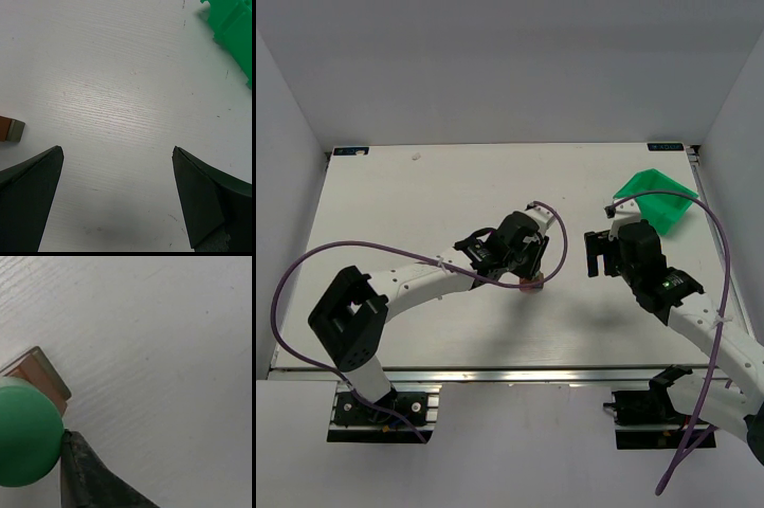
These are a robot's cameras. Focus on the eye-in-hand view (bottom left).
The spot at pixel (x=74, y=266) sits 25 centimeters from the camera.
In this image, the depth of the brown block near (x=38, y=373) is roughly 21 centimeters.
The real-world distance between the spot at pixel (x=74, y=266) and the brown block near (x=38, y=373) is approximately 7 centimeters.
The camera depth at the spot at pixel (x=81, y=378) is 25 centimeters.
